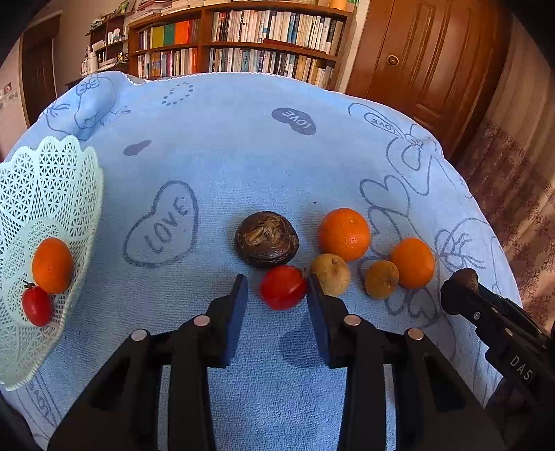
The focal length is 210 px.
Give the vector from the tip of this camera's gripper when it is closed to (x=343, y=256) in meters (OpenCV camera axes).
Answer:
(0.046, -0.015, 0.008)

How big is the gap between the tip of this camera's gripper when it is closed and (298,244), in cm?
3.1

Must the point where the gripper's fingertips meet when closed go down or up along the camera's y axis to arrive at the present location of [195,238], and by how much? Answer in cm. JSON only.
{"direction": "up", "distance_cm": 2.7}

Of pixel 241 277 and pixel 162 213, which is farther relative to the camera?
pixel 162 213

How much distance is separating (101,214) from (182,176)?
8.2 centimetres

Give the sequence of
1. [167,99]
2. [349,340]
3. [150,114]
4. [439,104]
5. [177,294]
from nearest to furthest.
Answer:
[349,340] → [177,294] → [150,114] → [167,99] → [439,104]

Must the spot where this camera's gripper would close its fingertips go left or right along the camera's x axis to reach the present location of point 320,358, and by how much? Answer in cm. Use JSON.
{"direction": "right", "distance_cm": 2.7}

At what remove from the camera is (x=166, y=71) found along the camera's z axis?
3.629 ft

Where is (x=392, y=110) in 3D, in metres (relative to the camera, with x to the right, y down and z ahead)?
(0.272, -0.272, 0.386)

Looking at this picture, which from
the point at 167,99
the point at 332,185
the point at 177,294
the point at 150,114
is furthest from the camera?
the point at 167,99

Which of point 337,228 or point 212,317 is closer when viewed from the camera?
point 212,317

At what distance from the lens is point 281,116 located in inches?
11.00

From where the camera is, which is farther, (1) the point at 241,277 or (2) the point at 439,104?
(2) the point at 439,104

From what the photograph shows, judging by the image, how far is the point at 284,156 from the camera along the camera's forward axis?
21.6cm

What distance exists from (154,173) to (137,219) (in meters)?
0.053

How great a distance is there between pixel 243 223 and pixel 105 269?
0.106 m

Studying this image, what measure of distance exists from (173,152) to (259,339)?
0.191m

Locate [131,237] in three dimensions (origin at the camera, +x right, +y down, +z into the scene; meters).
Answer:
(-0.105, 0.008, 0.131)

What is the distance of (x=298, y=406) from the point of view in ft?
0.287

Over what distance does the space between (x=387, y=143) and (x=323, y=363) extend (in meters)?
0.324

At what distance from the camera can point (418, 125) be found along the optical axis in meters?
0.385

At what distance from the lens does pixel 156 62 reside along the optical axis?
1.058 metres

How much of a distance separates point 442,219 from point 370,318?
0.596 ft

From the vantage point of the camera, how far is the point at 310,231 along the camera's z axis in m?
0.164

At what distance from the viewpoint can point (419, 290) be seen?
0.475 ft

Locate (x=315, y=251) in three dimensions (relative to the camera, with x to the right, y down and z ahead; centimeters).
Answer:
(2.9, 1.8, 15.4)

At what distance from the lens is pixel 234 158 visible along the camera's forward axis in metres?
0.201
